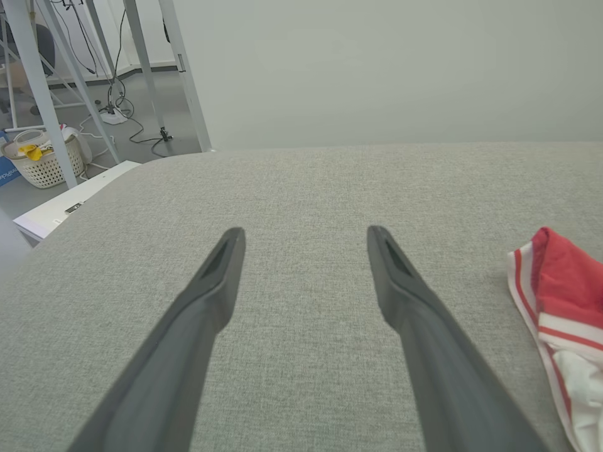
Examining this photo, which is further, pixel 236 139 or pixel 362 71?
pixel 236 139

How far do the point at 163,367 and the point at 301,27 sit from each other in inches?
22.43

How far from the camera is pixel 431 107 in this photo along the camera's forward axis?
54.8 cm

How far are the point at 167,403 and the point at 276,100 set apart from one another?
1.960ft

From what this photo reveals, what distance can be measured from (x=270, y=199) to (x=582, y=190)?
0.285 metres

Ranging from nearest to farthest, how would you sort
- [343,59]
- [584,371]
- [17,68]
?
[584,371], [343,59], [17,68]

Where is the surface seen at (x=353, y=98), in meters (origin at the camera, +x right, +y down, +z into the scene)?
(0.096, -0.235, 0.560)

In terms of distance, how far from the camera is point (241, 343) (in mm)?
187

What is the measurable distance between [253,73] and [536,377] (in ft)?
1.909

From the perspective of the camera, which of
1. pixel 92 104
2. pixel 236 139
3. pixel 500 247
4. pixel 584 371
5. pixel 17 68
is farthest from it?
pixel 17 68

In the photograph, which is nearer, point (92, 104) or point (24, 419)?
point (24, 419)

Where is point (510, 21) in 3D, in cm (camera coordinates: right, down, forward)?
(31.9, -31.2, 44.9)

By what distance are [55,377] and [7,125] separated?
2.122m

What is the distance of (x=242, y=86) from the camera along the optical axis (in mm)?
579

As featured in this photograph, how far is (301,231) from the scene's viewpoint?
0.844 feet

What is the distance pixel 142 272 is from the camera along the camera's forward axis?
240 millimetres

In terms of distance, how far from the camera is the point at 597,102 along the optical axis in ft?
1.623

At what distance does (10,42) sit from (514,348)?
2.360 metres

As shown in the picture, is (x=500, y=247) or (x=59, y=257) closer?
(x=500, y=247)

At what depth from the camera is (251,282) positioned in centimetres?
22.1

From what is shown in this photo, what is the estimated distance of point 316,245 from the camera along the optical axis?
0.797 feet

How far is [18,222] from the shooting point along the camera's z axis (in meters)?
0.633

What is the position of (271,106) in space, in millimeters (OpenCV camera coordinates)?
(-59, -236, 594)
